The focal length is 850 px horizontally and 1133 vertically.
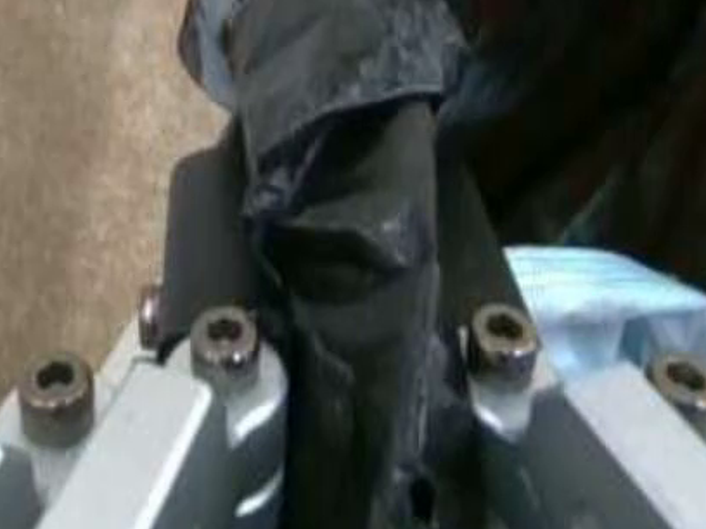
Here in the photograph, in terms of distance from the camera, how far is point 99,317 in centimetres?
49.0

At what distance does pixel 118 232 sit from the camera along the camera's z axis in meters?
0.519

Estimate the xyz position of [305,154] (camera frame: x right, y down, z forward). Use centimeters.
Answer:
(-0.6, -1.0, 10.1)

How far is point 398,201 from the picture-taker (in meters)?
0.099

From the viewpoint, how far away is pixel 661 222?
0.222 m

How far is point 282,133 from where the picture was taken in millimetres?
99

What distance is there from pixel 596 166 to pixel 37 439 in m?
0.155

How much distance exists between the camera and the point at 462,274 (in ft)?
0.360

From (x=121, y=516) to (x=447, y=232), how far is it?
56mm

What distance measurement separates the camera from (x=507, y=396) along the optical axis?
0.098 meters

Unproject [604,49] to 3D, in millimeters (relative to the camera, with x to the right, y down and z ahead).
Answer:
(54, -35, 189)

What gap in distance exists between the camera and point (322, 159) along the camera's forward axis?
0.102m

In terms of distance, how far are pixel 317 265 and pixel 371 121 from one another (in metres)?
0.015

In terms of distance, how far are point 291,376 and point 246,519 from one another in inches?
0.53

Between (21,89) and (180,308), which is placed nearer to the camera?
(180,308)

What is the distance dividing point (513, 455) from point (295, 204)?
0.104 feet

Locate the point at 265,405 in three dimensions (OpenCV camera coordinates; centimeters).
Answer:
(-1.0, 1.1, 9.3)

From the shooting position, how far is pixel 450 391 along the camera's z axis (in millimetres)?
98

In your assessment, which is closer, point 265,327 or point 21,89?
point 265,327
